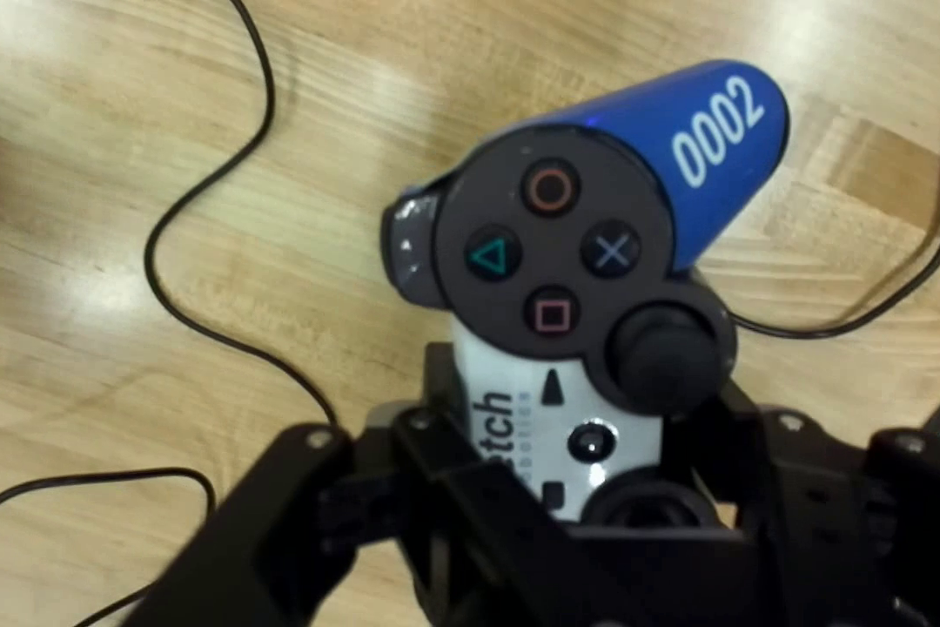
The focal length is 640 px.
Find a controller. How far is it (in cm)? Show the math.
Location: (548, 242)
Edges: (549, 114), (696, 406)
Span in pixels = √((696 - 549)² + (406 - 114)²) = 327 px
True span ≈ 6.5 cm
Distance = focal length × true span / span in pixels = 640 × 6.5 / 327 = 12.7 cm
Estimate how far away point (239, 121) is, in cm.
23.7
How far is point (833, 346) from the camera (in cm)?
27.9
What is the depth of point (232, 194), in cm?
24.8
